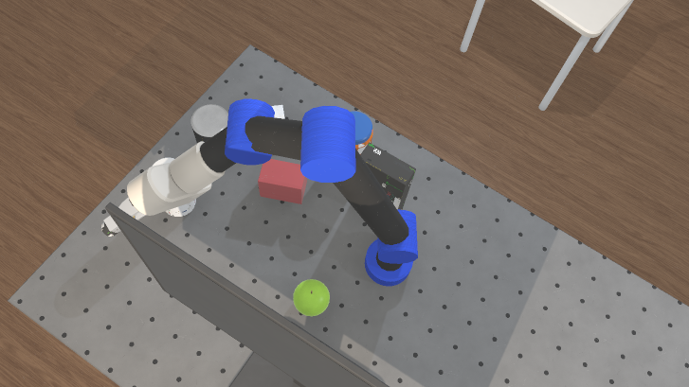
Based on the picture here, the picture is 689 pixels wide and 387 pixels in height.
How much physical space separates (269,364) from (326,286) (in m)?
0.164

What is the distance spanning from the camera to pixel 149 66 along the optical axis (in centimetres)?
236.7

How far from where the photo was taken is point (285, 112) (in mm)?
1265

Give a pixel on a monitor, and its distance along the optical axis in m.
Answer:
(266, 340), 0.777 m

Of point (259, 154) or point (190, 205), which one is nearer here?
point (259, 154)

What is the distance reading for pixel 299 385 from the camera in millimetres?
1038

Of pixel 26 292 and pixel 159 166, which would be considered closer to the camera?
pixel 159 166

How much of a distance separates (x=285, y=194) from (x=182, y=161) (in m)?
0.298

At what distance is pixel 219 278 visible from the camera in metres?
0.661

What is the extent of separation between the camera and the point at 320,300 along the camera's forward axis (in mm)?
1058

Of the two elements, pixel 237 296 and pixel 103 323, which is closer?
pixel 237 296

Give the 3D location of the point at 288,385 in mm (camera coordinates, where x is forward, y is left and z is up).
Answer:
(1040, 90, -309)

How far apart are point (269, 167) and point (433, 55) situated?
148.9 cm

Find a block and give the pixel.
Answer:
[281,181]

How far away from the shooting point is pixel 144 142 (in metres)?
2.235

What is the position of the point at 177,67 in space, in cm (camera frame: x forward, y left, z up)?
(237.2, 61.8, 46.7)

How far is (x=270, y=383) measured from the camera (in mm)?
1040

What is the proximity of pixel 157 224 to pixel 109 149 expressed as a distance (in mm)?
1185

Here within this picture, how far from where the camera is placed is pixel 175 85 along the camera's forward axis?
233.9cm
